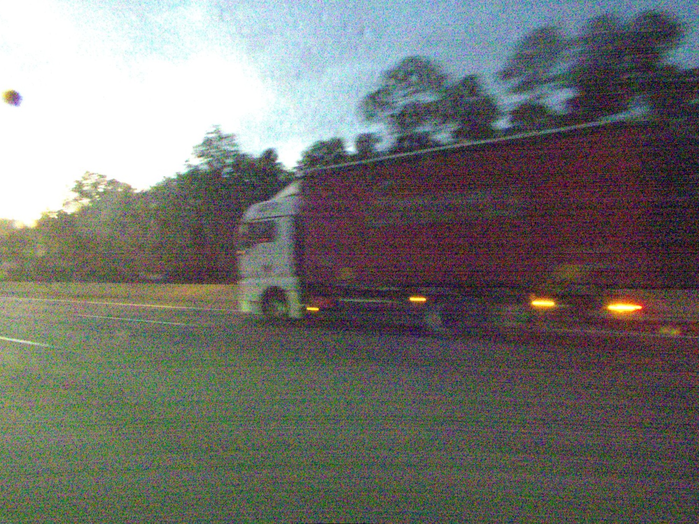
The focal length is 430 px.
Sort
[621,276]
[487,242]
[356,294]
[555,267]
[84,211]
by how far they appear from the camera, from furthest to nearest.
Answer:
[84,211] → [356,294] → [487,242] → [555,267] → [621,276]

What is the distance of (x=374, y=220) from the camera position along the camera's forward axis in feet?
33.3

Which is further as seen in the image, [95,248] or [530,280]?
[95,248]

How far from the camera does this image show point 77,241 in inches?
2186

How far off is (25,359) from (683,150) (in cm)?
1130

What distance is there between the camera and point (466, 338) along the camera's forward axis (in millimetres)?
9358

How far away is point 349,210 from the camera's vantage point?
10.5 meters

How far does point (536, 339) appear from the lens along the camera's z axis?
9200 mm

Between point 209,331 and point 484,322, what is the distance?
20.9ft

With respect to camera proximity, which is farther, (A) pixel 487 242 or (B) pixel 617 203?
(A) pixel 487 242

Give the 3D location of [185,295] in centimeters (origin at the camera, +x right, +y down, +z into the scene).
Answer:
(-901, 179, 2329)

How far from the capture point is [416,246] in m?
9.65

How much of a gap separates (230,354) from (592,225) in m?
6.91

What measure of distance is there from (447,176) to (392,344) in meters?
3.64

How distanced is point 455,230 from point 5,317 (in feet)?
44.5

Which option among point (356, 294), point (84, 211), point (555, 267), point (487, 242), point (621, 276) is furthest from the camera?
point (84, 211)

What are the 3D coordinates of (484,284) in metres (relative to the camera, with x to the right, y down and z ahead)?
(3.06, 0.49, 9.81)

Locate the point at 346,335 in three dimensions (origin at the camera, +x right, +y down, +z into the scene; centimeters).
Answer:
(-8, 161, 976)

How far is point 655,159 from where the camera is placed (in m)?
7.46

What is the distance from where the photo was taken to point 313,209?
36.9 feet

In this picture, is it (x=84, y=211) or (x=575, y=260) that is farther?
(x=84, y=211)

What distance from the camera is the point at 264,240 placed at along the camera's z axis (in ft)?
38.5

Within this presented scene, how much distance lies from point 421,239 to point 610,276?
3606mm
